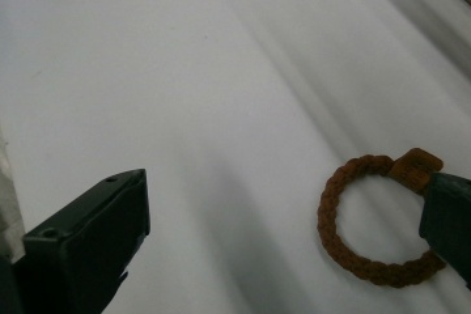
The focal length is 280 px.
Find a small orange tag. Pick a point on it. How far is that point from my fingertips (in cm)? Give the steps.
Where the fingertips would meet: pixel (276, 178), depth ~ 11.2 cm
Small orange tag: pixel (418, 164), depth ~ 11.4 cm
Forward = object depth - fingertip depth = 11.4 - 11.2 = 0.2 cm
Right of the fingertips ~ 5.7 cm
Down from the fingertips ~ -0.6 cm
Straight-line distance = sqrt(forward**2 + right**2 + down**2) = sqrt(0.2**2 + 5.7**2 + (-0.6)**2) = 5.7 cm
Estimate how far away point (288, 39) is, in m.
0.152
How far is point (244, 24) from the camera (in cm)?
16.0
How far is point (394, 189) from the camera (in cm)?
12.1
